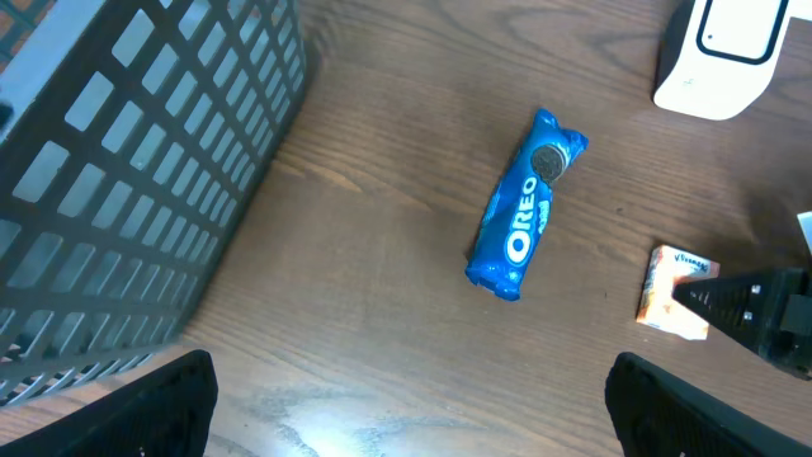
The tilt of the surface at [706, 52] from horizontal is 17°.
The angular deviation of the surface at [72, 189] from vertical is 9°.
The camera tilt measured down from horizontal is 74°.
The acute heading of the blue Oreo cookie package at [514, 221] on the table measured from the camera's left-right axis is 62°.
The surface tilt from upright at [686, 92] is 4°.
